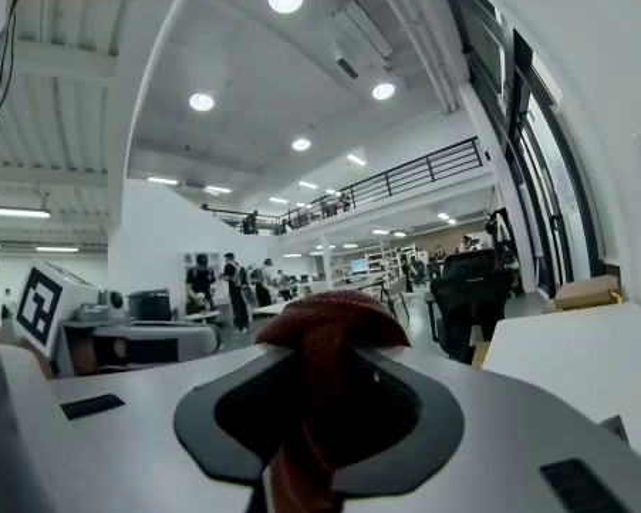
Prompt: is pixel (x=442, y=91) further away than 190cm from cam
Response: Yes

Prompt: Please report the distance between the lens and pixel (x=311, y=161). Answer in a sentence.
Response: In camera coordinates, pixel (x=311, y=161) has a depth of 619cm.

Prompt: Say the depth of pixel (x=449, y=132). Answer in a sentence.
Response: Measured from the camera, pixel (x=449, y=132) is 436cm away.

